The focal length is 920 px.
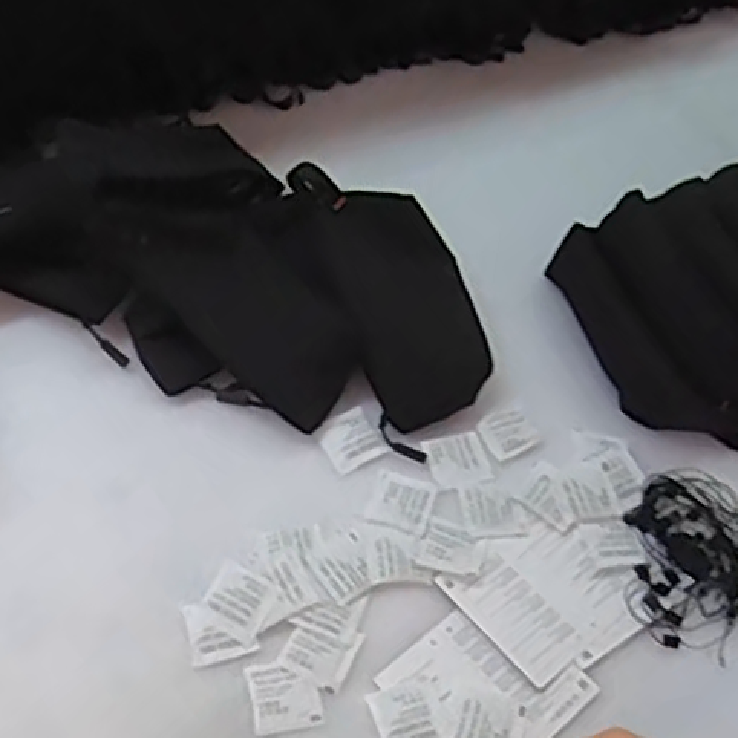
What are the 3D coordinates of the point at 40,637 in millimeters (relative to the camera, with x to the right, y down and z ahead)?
(-194, 159, 534)

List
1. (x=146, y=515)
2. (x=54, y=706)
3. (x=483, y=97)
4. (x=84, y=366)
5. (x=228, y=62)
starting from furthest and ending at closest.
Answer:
(x=483, y=97)
(x=228, y=62)
(x=84, y=366)
(x=146, y=515)
(x=54, y=706)

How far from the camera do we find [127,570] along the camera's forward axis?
0.561 meters

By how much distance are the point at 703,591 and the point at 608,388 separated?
15.7cm

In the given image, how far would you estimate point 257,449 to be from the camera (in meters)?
0.620

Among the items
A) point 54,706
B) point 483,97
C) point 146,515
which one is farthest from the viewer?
point 483,97

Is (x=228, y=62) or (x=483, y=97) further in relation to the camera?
(x=483, y=97)

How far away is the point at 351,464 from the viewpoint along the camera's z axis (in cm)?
62.7

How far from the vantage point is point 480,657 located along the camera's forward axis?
1.814 feet

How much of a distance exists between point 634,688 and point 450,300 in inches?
11.37

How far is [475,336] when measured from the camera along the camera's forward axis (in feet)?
2.194

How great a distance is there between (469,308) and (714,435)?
0.636ft

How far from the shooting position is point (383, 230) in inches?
27.28

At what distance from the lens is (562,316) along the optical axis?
0.701 m

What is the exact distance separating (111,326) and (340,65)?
37.0 cm

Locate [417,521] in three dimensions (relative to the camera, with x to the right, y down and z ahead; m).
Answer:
(0.031, 0.099, 0.599)

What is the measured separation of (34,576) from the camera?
555 millimetres

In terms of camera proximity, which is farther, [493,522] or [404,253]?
[404,253]

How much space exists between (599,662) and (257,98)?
558 millimetres

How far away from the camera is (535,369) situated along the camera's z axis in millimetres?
677

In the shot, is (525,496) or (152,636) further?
(525,496)

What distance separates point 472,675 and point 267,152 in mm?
487

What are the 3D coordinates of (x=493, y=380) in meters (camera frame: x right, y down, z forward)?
(0.089, 0.008, 0.667)
